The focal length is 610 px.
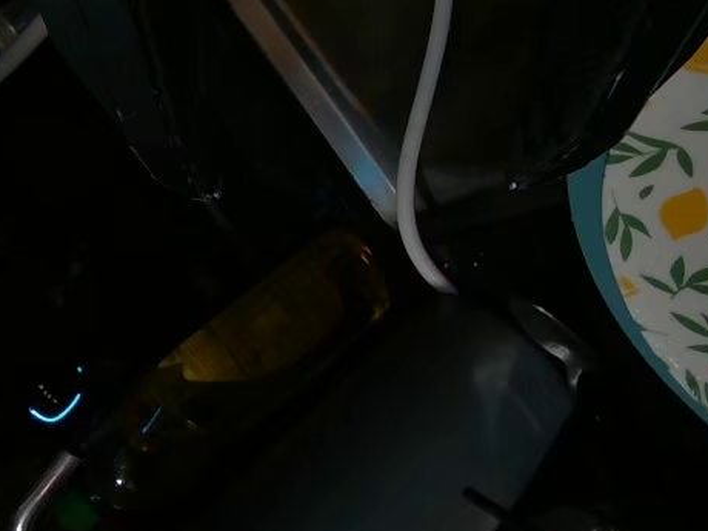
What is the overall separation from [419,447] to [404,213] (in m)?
0.13

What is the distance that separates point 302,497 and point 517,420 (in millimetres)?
118

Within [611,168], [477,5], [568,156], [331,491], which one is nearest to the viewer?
[568,156]

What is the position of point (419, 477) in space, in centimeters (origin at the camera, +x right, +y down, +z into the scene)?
(3.2, 10.5, 30.4)

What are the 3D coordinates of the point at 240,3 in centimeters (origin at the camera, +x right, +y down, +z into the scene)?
(-7.0, -16.1, 37.2)

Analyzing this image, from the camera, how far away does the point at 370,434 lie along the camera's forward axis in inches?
12.29

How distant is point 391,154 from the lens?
375 mm

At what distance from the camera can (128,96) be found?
76 mm

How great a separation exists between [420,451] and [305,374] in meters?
0.13

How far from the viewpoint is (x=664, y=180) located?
0.18 meters

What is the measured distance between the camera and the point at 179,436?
38.2 centimetres

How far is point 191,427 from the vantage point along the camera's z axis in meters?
0.39

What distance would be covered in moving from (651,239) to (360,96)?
0.22 meters

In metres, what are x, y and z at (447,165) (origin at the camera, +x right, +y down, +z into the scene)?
(0.054, -0.059, 0.366)

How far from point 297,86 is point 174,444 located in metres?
0.24

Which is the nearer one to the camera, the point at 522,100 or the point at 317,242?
the point at 522,100

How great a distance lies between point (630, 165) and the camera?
0.18m

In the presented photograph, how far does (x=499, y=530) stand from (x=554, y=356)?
9.7 centimetres

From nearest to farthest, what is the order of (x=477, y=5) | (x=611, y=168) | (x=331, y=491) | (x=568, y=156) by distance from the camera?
(x=568, y=156) → (x=611, y=168) → (x=331, y=491) → (x=477, y=5)

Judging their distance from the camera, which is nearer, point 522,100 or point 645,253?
point 522,100

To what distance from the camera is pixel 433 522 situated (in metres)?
0.30

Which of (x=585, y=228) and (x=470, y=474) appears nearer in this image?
(x=585, y=228)

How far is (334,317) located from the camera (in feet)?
1.39
